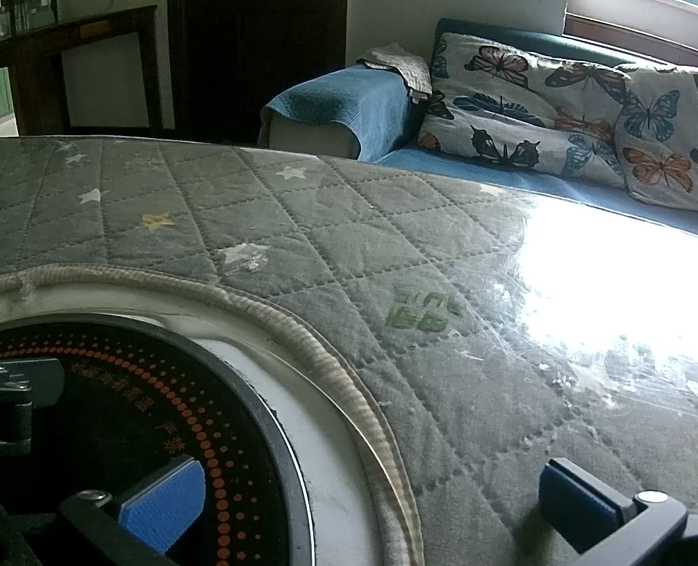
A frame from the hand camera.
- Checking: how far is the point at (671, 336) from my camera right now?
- approximately 21 centimeters
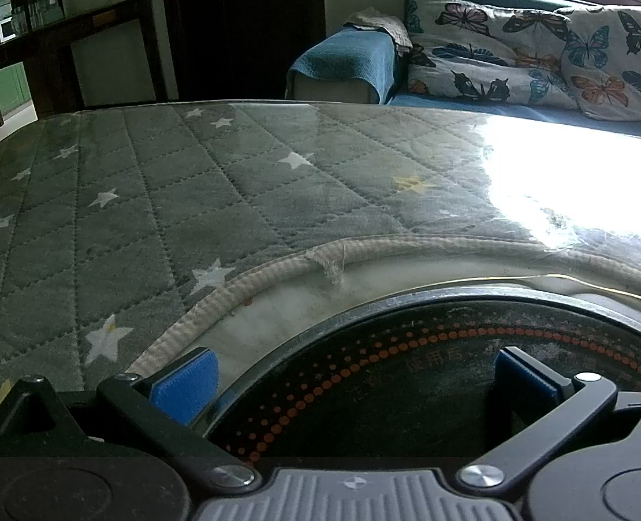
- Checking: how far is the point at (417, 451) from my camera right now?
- approximately 13 centimeters
